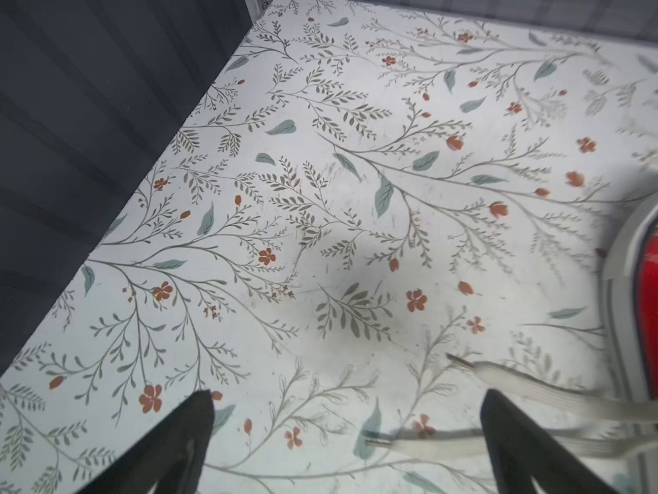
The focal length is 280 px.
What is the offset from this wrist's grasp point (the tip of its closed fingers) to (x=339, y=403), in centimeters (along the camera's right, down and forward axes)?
(0.2, 5.1, 9.7)

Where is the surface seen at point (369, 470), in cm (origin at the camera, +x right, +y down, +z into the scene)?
(2.6, 13.4, 17.5)

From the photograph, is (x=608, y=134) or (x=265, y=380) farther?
(x=608, y=134)

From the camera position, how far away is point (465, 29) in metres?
0.32

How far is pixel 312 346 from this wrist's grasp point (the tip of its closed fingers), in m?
0.12

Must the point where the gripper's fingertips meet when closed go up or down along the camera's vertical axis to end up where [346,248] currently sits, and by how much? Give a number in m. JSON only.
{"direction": "up", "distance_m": 0.050}

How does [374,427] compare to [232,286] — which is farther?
[232,286]

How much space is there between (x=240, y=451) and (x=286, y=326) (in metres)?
0.08

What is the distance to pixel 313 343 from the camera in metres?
0.21

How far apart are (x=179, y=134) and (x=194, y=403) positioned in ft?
0.98

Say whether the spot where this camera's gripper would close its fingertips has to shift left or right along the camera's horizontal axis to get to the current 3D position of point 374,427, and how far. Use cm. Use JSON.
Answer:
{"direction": "right", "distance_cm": 2.5}

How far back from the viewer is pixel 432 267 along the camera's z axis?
0.715 ft

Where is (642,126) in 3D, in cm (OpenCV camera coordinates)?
(29.2, -10.5, 24.0)

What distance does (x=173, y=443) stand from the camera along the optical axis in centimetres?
7.6

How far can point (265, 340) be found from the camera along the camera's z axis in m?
0.21

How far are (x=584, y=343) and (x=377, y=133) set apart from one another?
23.2 centimetres

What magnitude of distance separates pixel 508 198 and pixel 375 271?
13.1 cm

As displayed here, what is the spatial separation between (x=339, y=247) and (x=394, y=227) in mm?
50

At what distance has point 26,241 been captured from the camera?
0.753 ft

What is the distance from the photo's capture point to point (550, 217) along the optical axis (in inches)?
8.68

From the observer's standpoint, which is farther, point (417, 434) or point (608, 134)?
point (608, 134)

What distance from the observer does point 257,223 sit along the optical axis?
254mm

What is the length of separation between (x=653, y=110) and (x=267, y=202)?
1.228 ft

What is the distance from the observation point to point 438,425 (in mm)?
179

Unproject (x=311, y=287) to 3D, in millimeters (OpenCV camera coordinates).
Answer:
(-13, 31, 226)
